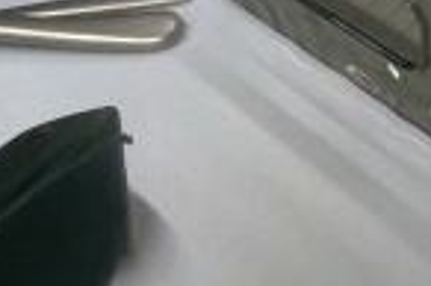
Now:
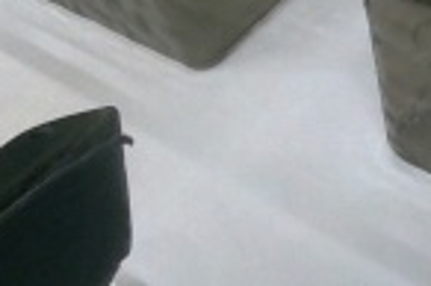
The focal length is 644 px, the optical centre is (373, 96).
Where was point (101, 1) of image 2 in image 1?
[378, 70]
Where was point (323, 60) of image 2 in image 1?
out of view
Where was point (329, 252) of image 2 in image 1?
out of view
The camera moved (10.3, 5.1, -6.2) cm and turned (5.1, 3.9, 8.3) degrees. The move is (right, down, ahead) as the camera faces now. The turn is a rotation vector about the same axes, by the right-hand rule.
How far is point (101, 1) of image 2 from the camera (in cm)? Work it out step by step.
In image 1: (378, 70)
Lens distortion: small
Without the rotation = (378, 70) rotated by (-5.1, -3.9, -8.3) degrees = (335, 130)
Shift in x = 335 - 101 = 234 px
Pixels from centre = 335 - 373 = -38 px
Depth = (focal length * move right - pixels from centre * move ahead) / shift = (644 * 10.3 - (-38) * (-6.2)) / 234 = (6633.2 - 235.6) / 234 = 6397.6 / 234 = 27.3 cm
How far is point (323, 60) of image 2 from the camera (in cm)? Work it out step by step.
In image 1: out of view, so can't triangulate
Estimated depth ≈ 26.1 cm
